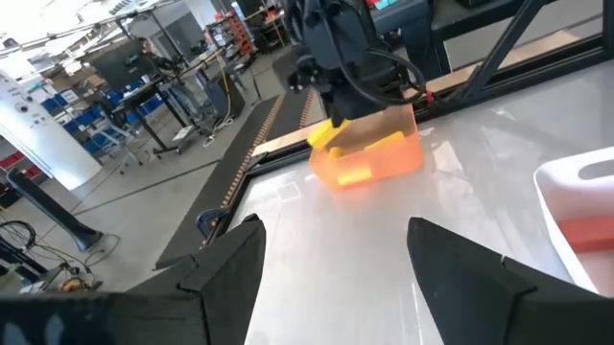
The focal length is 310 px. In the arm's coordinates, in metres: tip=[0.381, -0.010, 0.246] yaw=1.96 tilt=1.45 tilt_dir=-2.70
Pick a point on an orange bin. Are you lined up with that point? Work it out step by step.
Orange bin: at (369, 157)
Spot straight below the gripper: below the picture
Gap right in the picture: about 0.022 m
Gap up in the picture: about 0.362 m
Picture right, in the arm's axes = (cos(yaw), sin(yaw)) = (cos(1.96), sin(1.96)) = (-0.379, 0.925)
Picture up, in the arm's axes = (-sin(yaw), cos(yaw)) = (-0.925, -0.379)
Move = gap right * picture right + gap up * picture up = 0.022 * (-0.379, 0.925) + 0.362 * (-0.925, -0.379) = (-0.343, -0.117) m
New position = tip + move = (0.381, -0.010) + (-0.343, -0.117) = (0.038, -0.127) m
Length of the move = sqrt((-0.343)^2 + (-0.117)^2) = 0.362 m
Lined up (within 0.02 m)? 0.362 >= 0.02, so no
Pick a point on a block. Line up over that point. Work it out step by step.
Block: at (326, 136)
Spot straight below the gripper: below the picture
Gap right in the picture: about -0.032 m
Gap up in the picture: about 0.414 m
Picture right, in the arm's axes = (cos(yaw), sin(yaw)) = (cos(1.96), sin(1.96)) = (-0.379, 0.925)
Picture up, in the arm's axes = (-sin(yaw), cos(yaw)) = (-0.925, -0.379)
Move = gap right * picture right + gap up * picture up = -0.032 * (-0.379, 0.925) + 0.414 * (-0.925, -0.379) = (-0.371, -0.187) m
New position = tip + move = (0.381, -0.010) + (-0.371, -0.187) = (0.010, -0.197) m
Length of the move = sqrt((-0.371)^2 + (-0.187)^2) = 0.415 m
Already lined up (within 0.02 m)? 0.415 >= 0.02, so no
